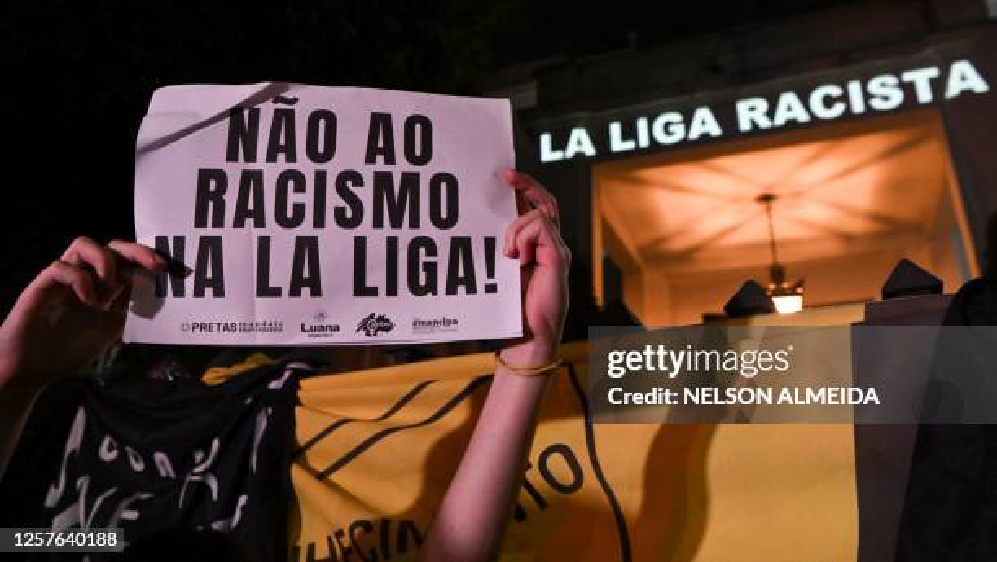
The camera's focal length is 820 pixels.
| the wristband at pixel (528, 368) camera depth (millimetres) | 837 |
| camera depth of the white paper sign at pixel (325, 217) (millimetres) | 820 |
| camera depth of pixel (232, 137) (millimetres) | 838 |
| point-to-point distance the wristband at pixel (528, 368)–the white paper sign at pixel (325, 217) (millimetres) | 257 |
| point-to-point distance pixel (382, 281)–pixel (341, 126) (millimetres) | 171 |
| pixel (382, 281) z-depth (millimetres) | 815 |
